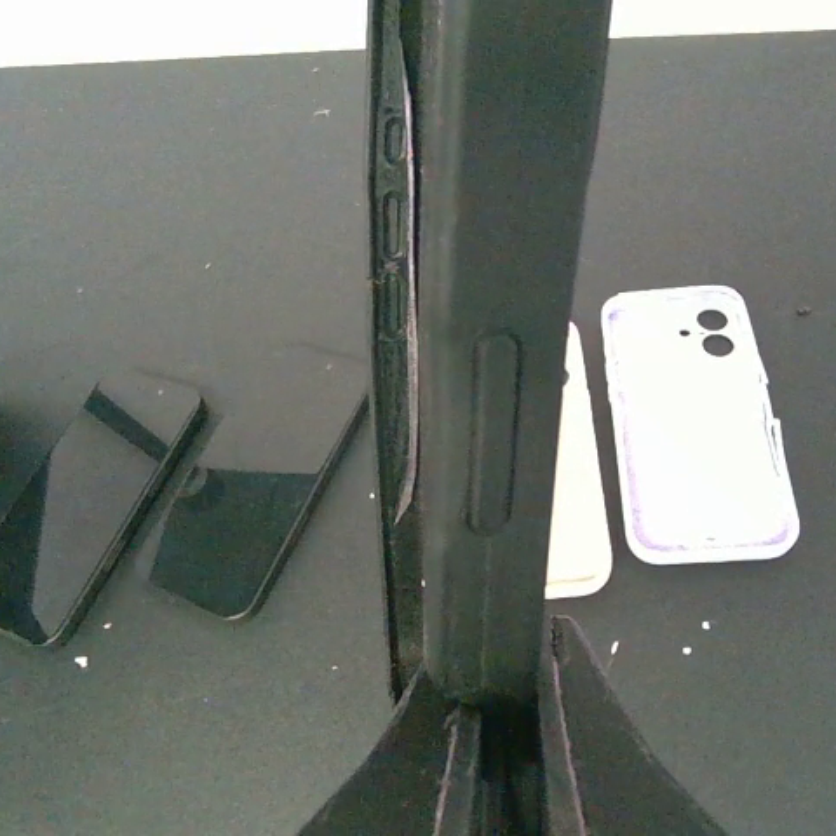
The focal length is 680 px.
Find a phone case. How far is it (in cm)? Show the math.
Pixel: (707, 497)
Edges: (615, 435), (775, 416)
Span in the image = sqrt((775 - 615)^2 + (435 - 416)^2) = 161 px
True span ≈ 7.8 cm
Depth = focal length * true span / span in the image = 680 * 7.8 / 161 = 32.9 cm
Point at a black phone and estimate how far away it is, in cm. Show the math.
Pixel: (37, 573)
Edges: (0, 631), (160, 380)
Span in the image = sqrt((160 - 0)^2 + (631 - 380)^2) = 298 px
True span ≈ 14.8 cm
Depth = focal length * true span / span in the image = 680 * 14.8 / 298 = 33.8 cm
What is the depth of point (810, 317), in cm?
36.5
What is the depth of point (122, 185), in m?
0.488
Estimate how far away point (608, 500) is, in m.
0.325
